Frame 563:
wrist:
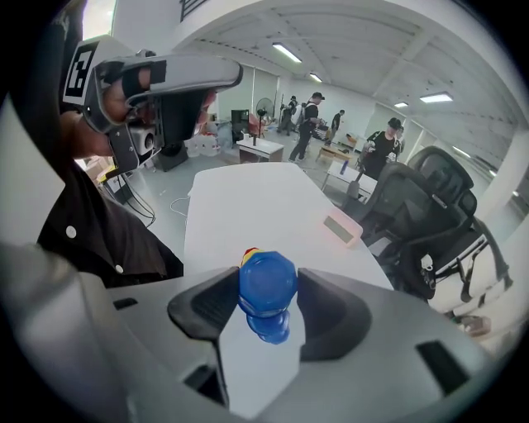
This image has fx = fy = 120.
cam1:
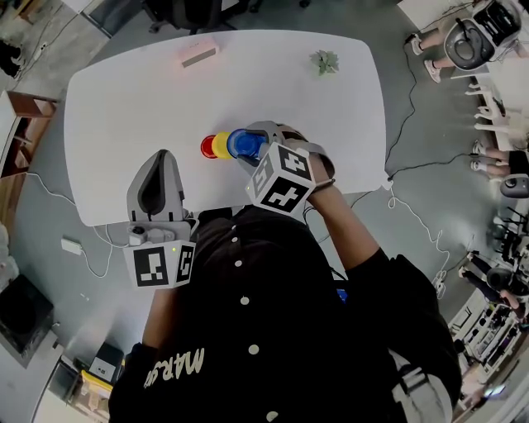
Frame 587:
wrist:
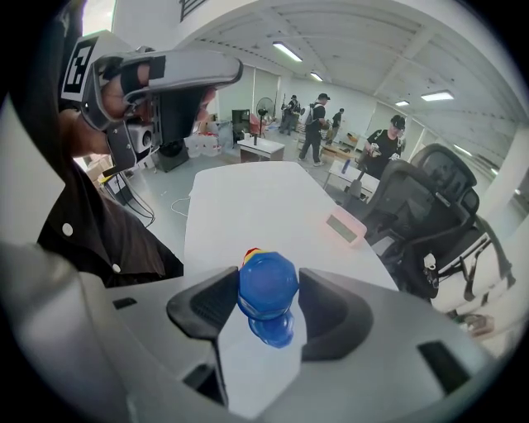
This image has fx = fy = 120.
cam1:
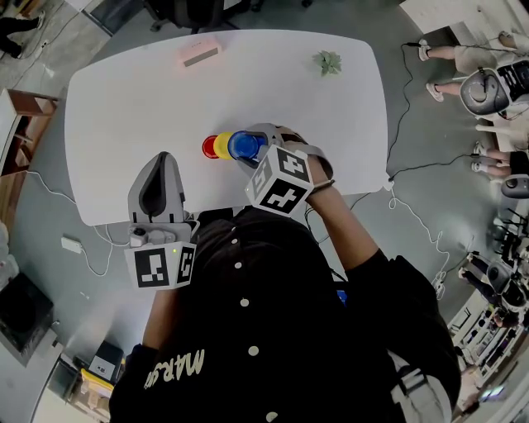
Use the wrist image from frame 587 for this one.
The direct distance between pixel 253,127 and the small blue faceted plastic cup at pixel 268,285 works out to 173.6 inches.
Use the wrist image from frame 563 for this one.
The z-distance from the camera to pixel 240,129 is 131.4 inches.
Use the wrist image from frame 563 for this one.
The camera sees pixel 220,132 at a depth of 108.7 inches.
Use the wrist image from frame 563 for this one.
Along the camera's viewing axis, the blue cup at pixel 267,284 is 3.7 inches out.
